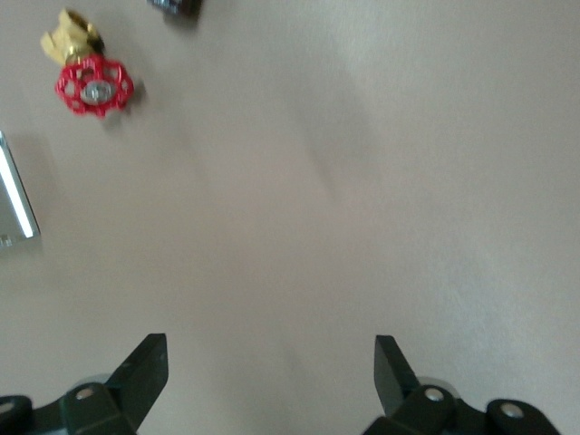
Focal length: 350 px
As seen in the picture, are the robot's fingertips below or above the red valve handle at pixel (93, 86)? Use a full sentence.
In the picture, the robot's fingertips are below the red valve handle at pixel (93, 86).
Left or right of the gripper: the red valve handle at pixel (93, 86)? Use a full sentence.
With respect to the fingers, the red valve handle at pixel (93, 86) is located on the left.
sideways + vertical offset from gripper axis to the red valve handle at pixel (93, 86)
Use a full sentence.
To line the gripper up with the red valve handle at pixel (93, 86) in its own frame, it should move 131 mm left and 150 mm up.
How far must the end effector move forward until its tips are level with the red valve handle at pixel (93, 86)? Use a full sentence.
The red valve handle at pixel (93, 86) lies ahead of the gripper tips, along the gripper axis, by 95 mm.
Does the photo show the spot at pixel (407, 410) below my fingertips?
Yes.
